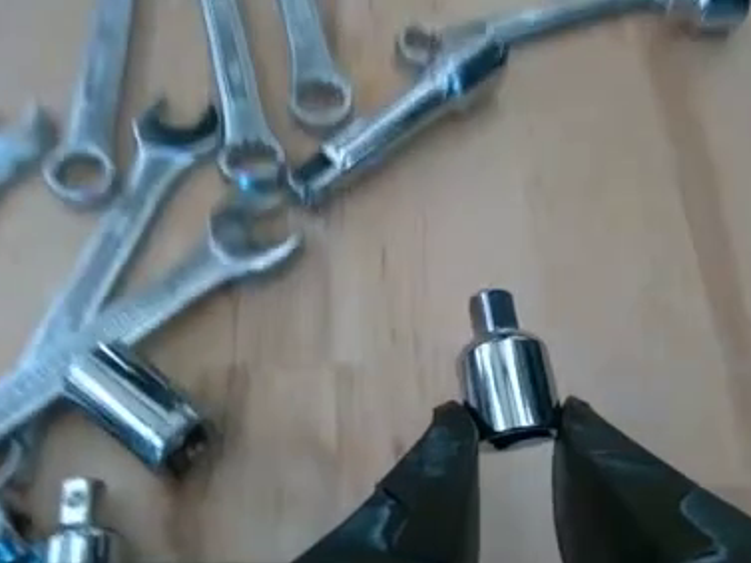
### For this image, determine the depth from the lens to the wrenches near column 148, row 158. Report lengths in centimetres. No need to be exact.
16 cm

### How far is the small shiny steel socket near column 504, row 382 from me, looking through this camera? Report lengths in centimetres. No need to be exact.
10 cm

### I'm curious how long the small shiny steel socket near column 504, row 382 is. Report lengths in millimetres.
26 mm

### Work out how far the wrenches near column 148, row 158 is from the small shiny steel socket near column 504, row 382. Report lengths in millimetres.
115 mm

